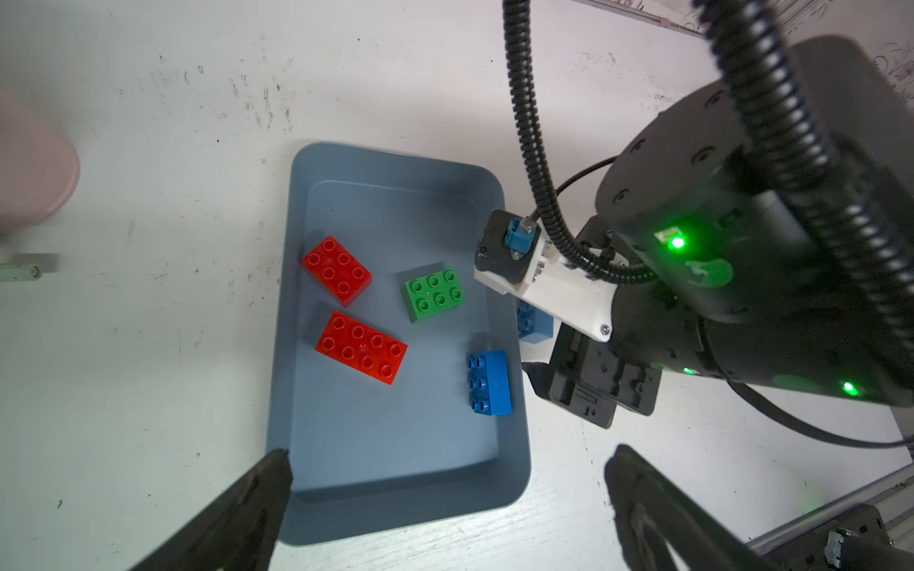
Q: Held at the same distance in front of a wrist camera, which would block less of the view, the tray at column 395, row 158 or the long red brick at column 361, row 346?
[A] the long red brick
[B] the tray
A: A
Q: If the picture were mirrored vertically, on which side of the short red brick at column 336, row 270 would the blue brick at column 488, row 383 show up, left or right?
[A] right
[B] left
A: A
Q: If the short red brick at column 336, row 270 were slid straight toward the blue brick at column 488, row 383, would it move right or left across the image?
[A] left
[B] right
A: B
